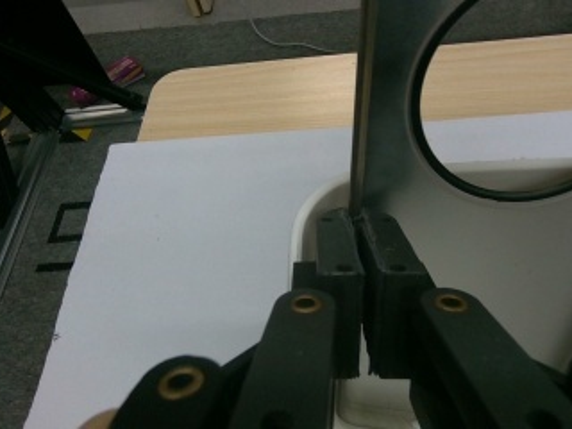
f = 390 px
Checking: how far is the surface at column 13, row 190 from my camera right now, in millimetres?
1112 mm.
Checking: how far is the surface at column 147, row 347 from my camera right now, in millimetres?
192 mm.
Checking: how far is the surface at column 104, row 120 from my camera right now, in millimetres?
1242 mm.
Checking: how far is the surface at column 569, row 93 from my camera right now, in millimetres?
255 mm.
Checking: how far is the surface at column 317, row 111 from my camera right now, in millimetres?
282 mm.
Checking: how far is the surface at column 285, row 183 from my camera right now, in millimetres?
230 mm.
